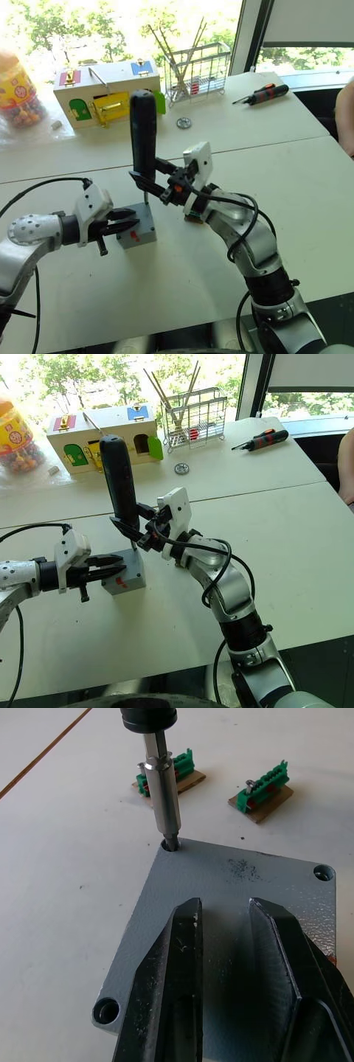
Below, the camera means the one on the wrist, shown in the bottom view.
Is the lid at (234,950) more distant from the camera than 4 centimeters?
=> Yes
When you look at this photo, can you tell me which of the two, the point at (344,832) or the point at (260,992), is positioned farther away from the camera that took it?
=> That's the point at (344,832).
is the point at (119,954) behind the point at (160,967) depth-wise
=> Yes
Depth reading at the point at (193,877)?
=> Its depth is about 11.1 centimeters.
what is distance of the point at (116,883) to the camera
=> Maybe 17.9 centimeters.
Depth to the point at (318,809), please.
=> 20.2 centimeters from the camera.
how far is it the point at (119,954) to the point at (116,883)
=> About 8.9 centimeters.
